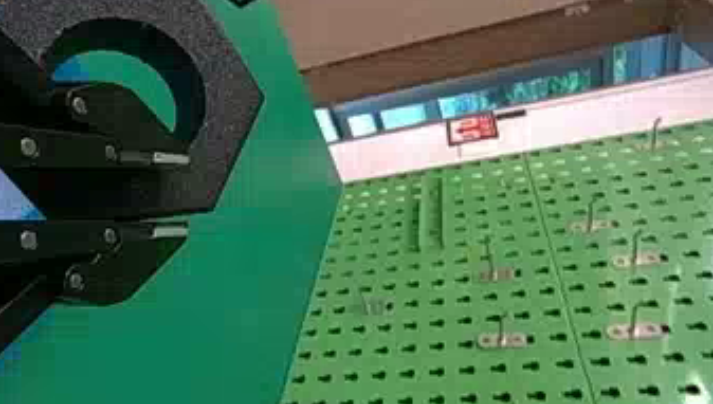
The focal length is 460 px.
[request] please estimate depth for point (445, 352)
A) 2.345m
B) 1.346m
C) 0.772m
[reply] C
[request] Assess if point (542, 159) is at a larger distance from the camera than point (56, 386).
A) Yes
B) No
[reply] A
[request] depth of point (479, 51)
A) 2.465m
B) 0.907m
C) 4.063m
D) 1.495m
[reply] A
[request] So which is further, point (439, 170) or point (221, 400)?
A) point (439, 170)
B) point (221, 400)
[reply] A
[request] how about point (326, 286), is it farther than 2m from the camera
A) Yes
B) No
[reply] B
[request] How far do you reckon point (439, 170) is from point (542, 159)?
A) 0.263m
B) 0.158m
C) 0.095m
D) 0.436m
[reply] A
